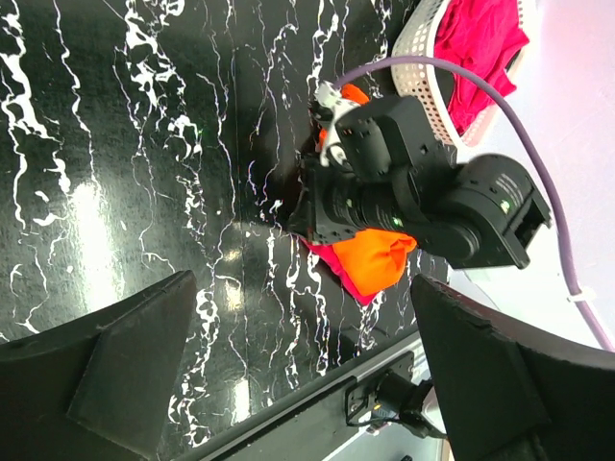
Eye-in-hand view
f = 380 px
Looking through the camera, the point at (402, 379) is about 69 centimetres away.
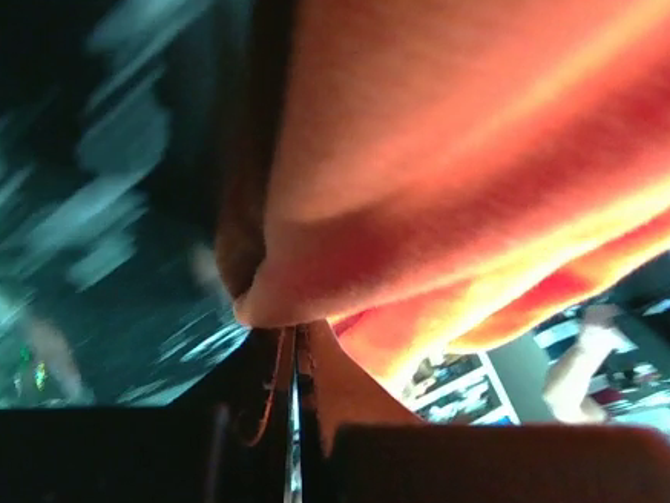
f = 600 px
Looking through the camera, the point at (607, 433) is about 3 centimetres away.
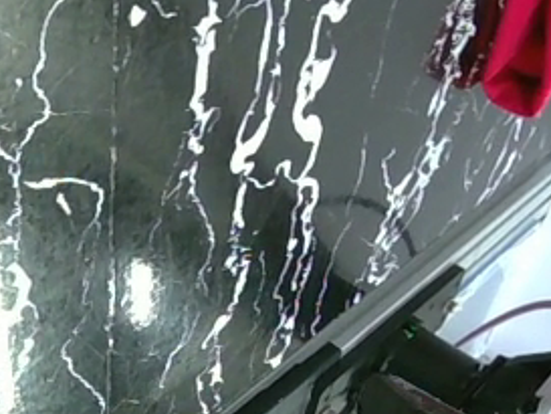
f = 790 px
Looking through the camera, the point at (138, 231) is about 30 centimetres away.
